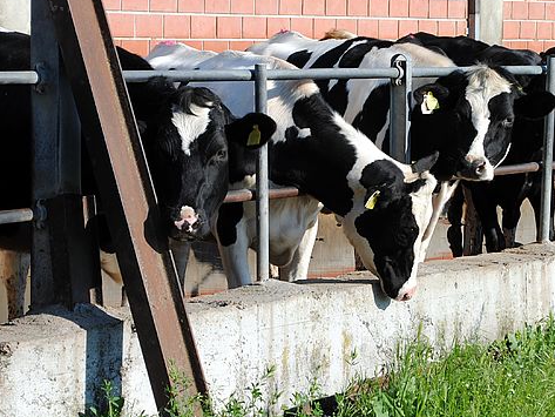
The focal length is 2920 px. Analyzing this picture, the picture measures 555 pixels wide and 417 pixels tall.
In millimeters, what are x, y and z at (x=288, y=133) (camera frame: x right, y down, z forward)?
(56, -395, 15371)

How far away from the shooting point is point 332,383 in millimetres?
13346

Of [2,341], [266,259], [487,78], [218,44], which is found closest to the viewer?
[2,341]

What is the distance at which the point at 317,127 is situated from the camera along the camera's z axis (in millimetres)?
15258

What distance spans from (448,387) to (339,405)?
1.98 ft

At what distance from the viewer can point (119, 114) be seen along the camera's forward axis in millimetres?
11924

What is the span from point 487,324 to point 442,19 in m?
17.9

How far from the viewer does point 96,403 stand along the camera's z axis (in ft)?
37.8

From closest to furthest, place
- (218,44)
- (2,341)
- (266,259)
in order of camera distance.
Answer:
(2,341)
(266,259)
(218,44)

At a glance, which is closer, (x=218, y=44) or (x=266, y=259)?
(x=266, y=259)

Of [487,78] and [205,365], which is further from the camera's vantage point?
[487,78]

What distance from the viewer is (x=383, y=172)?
48.0ft

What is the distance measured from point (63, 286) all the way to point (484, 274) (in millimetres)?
3460

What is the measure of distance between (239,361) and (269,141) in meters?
2.40

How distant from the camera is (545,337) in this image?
15.1m

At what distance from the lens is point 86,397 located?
11.4 meters

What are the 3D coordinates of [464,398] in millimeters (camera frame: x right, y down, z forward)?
(797, 812, 12442)

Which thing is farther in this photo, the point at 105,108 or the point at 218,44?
the point at 218,44

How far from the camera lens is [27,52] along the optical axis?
17.4 meters

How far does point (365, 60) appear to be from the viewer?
62.5ft

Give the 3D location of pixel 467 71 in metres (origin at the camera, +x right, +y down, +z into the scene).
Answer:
(1.15, -0.83, 17.59)

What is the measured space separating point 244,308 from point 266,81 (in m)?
3.00

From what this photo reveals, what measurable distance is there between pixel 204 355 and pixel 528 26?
24223 millimetres
